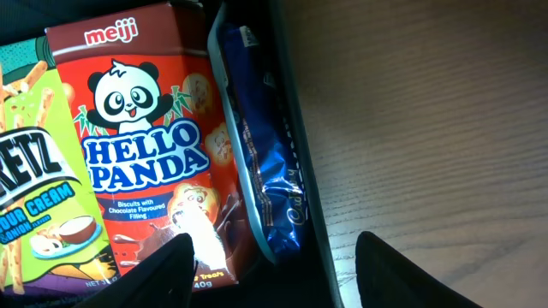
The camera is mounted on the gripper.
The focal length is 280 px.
Now find how far the spot at pixel <133, 280> is from the spot at pixel <74, 147>. (in meters)

0.111 m

Which of the spot at pixel <74, 147> and the spot at pixel <398, 204> is the camera farther from?

the spot at pixel <398, 204>

Depth of the spot at pixel <445, 78> from the viewer? (in meters)

0.169 m

Figure out whether the spot at pixel <133, 280> or the spot at pixel <531, 128> is nearer the camera.

the spot at pixel <133, 280>

